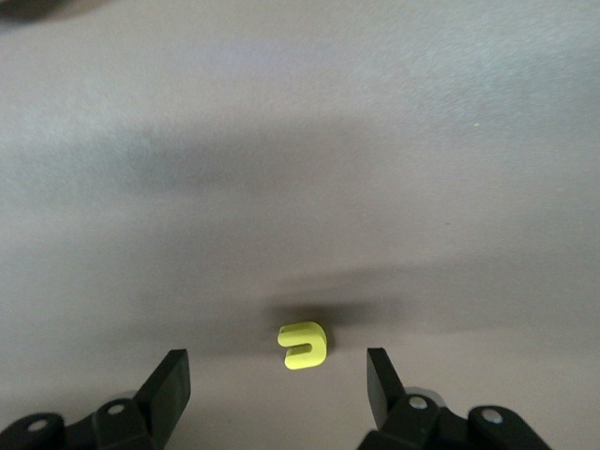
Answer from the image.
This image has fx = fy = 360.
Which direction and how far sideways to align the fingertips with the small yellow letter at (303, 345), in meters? right by 0.012
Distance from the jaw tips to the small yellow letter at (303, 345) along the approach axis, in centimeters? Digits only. 3.4
